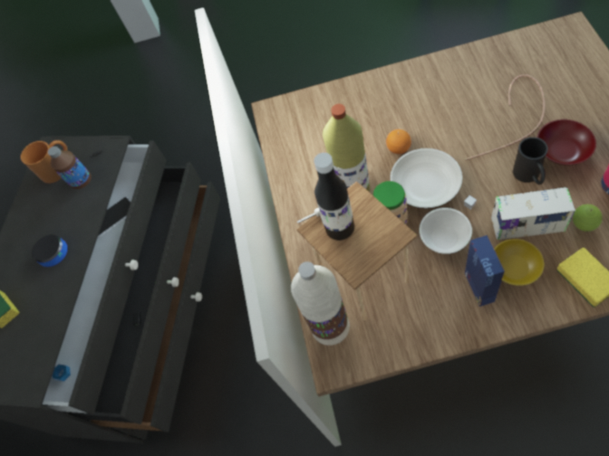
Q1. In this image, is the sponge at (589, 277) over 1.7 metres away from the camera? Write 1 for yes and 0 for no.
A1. 0

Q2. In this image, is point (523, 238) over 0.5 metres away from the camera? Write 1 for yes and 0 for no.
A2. 1

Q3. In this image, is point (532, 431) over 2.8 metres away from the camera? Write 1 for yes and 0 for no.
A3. 0

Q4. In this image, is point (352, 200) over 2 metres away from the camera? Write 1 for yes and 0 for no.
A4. 0

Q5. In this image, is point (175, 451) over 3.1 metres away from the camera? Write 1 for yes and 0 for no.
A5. 0

